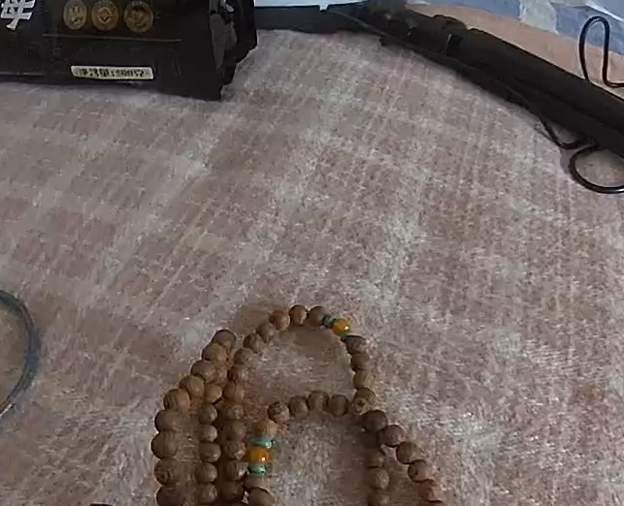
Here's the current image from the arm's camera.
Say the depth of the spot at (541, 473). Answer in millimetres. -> I'd estimate 169 millimetres.
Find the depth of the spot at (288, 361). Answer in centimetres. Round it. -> Maybe 19 centimetres.
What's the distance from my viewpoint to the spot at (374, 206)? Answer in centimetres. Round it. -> Estimated at 25 centimetres.
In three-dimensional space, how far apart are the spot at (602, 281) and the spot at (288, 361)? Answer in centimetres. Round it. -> That's roughly 14 centimetres.
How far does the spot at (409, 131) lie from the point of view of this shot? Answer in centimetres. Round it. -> Around 29 centimetres.
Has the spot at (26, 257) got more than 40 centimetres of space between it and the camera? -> No.
